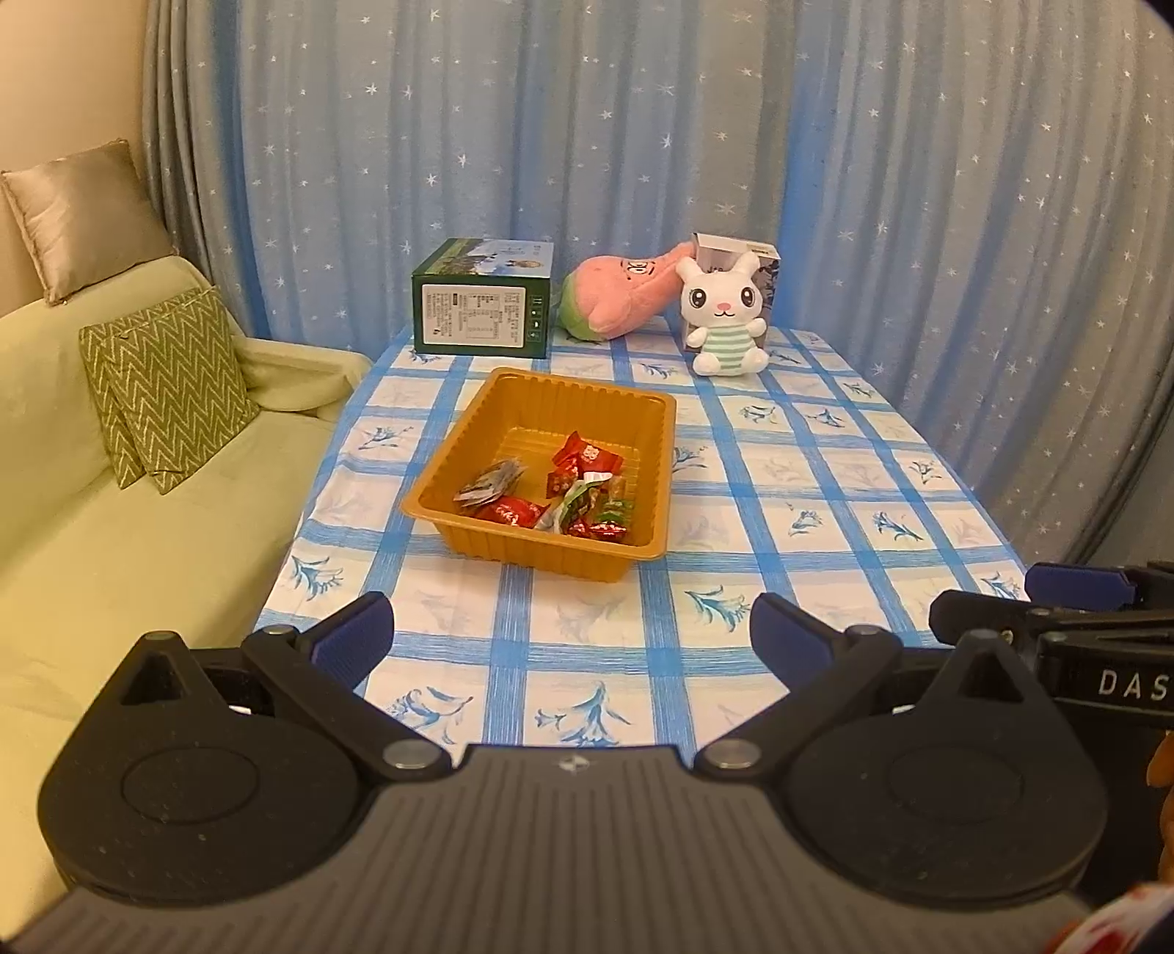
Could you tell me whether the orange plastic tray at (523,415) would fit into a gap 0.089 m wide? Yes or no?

no

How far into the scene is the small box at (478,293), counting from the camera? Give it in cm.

75.6

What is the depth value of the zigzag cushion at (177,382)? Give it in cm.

98.9

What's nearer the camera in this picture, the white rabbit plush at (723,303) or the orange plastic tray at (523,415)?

orange plastic tray

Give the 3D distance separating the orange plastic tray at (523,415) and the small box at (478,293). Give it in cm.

23.1

